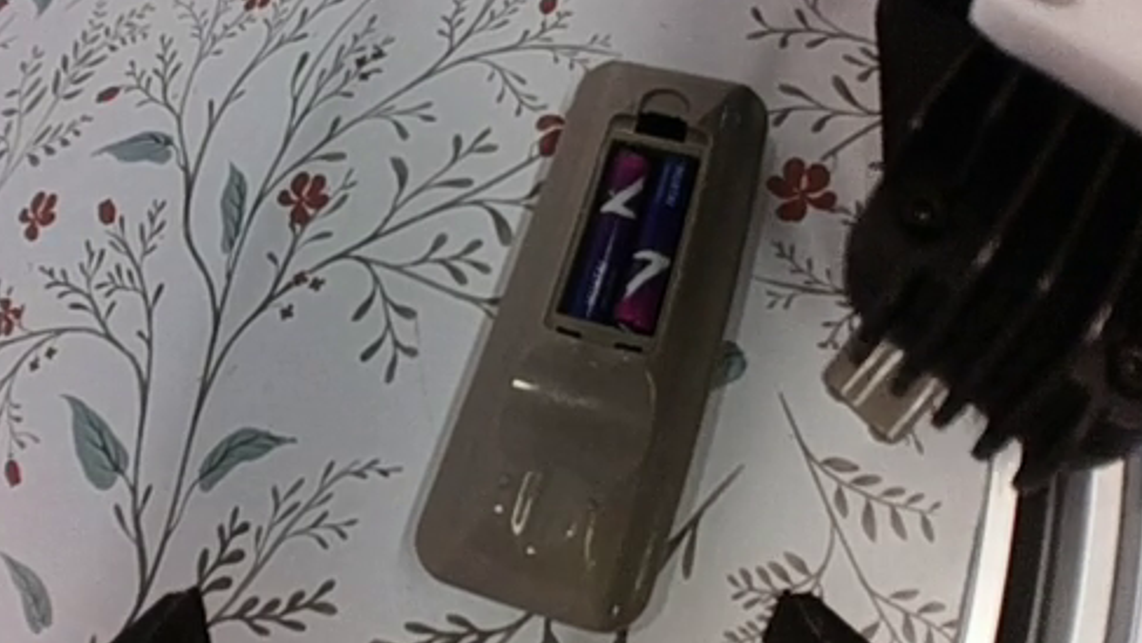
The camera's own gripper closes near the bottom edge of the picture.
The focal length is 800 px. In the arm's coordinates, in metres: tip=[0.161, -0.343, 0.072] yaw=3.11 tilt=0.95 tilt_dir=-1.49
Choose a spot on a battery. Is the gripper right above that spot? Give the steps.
Battery: pixel (662, 224)
Spot straight below the gripper: (537, 636)
Error right in the picture ≈ 0.030 m
Error up in the picture ≈ 0.085 m
Picture right, in the arm's axes = (cos(yaw), sin(yaw)) = (cos(3.11), sin(3.11)) = (-1.000, 0.032)
Picture up, in the arm's axes = (-sin(yaw), cos(yaw)) = (-0.032, -1.000)
Move = error right × picture right + error up × picture up = 0.030 × (-1.000, 0.032) + 0.085 × (-0.032, -1.000) = (-0.033, -0.084) m
Goal = tip + move = (0.161, -0.343) + (-0.033, -0.084) = (0.128, -0.427) m
Length of the move = √((-0.033)² + (-0.084)²) = 0.090 m
Lined up (within 0.02 m)? 0.090 ≥ 0.02, so no
